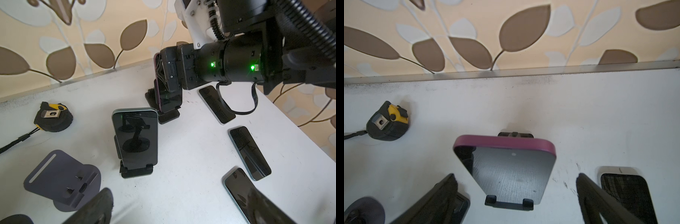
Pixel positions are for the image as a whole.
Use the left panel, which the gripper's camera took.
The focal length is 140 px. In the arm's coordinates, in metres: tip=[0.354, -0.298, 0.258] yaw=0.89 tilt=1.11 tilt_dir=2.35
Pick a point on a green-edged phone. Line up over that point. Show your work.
Green-edged phone: pixel (136, 137)
Spot straight below the gripper: (154, 215)
Gap right in the picture ≈ -0.050 m
Gap up in the picture ≈ 0.105 m
Picture right, in the arm's axes = (cos(yaw), sin(yaw)) = (cos(0.89), sin(0.89)) = (0.629, 0.777)
Picture up, in the arm's axes = (-sin(yaw), cos(yaw)) = (-0.777, 0.629)
Move = gap right × picture right + gap up × picture up = -0.050 × (0.629, 0.777) + 0.105 × (-0.777, 0.629) = (-0.113, 0.027) m
New position = tip + move = (0.354, -0.298) + (-0.113, 0.027) = (0.241, -0.271) m
Length of the move = √((-0.113)² + 0.027²) = 0.116 m
Lined up already (within 0.02 m)? 0.116 ≥ 0.02, so no
